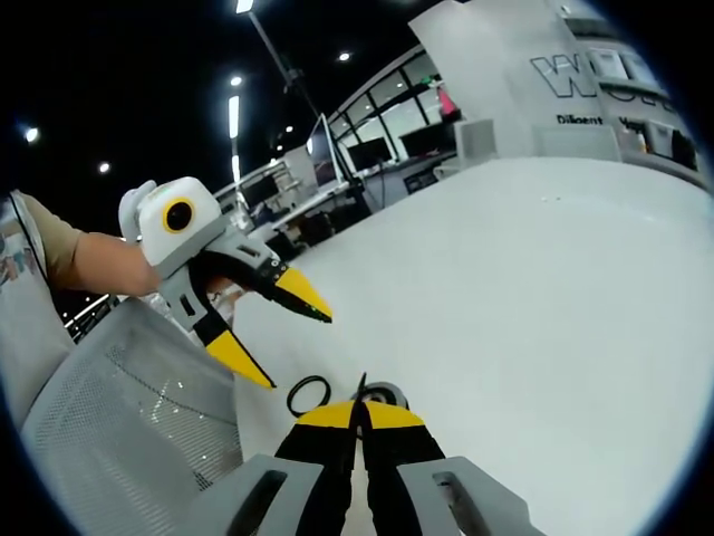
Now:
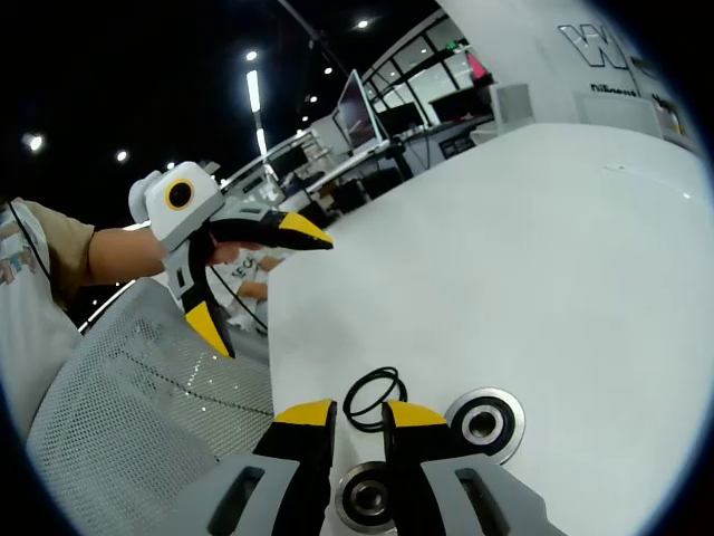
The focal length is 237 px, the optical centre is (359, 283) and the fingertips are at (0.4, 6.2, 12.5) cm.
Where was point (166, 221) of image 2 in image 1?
[162, 244]
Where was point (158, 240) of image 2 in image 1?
[152, 265]
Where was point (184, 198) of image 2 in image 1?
[183, 220]
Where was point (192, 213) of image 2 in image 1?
[190, 238]
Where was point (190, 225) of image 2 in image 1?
[187, 250]
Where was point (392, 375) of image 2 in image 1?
[323, 379]
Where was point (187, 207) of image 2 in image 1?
[186, 230]
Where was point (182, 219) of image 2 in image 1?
[179, 243]
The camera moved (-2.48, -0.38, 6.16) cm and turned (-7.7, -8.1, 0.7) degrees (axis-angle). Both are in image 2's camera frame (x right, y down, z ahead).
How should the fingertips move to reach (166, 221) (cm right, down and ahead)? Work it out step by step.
In image 1: (162, 244)
Lens distortion: too large to triangulate
Depth ≈ 15.6 cm
Right of the camera ≈ -17.5 cm
Down from the camera ≈ -5.6 cm
From the fingertips = (right, down, depth) - fingertips = (-17.5, -5.6, 15.6) - (0.4, 6.2, 12.5) = (-17.9, -11.8, 3.1) cm
Is that point where the fingertips would close? no
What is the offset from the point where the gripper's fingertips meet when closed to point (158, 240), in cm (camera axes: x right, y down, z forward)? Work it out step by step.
In image 1: (152, 265)
Lens distortion: too large to triangulate
Depth ≈ 15.7 cm
Right of the camera ≈ -18.5 cm
Down from the camera ≈ -4.0 cm
From the fingertips = (right, down, depth) - fingertips = (-18.5, -4.0, 15.7) - (0.4, 6.2, 12.5) = (-18.9, -10.2, 3.2) cm
Is that point where the fingertips would close? no
